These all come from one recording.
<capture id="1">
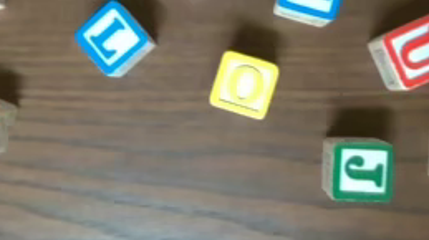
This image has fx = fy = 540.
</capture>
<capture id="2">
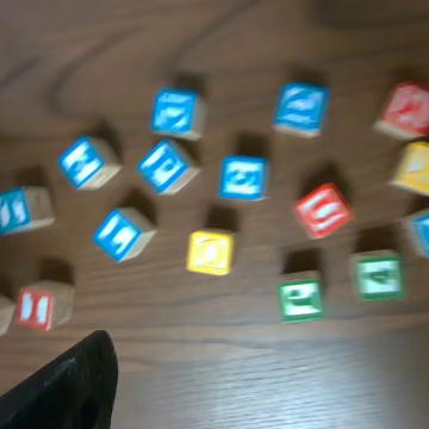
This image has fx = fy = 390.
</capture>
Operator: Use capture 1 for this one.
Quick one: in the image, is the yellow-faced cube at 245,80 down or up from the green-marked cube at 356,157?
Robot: Up.
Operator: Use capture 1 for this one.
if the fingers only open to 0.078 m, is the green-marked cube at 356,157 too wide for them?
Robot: No.
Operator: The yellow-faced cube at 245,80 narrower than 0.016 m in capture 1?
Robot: No.
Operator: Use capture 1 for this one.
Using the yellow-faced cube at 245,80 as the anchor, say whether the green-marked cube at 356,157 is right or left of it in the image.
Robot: Right.
